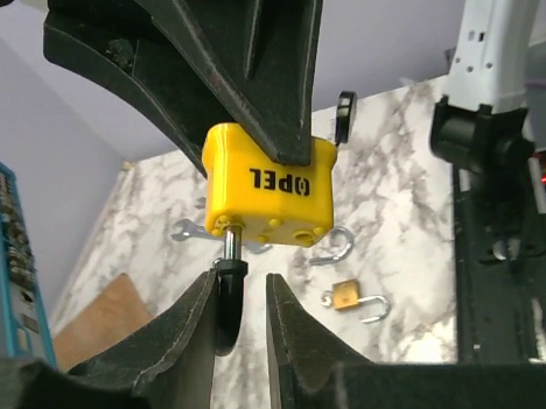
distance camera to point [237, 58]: 0.164 meters
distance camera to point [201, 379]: 0.093 meters
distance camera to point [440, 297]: 0.513 meters
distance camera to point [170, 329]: 0.094 meters
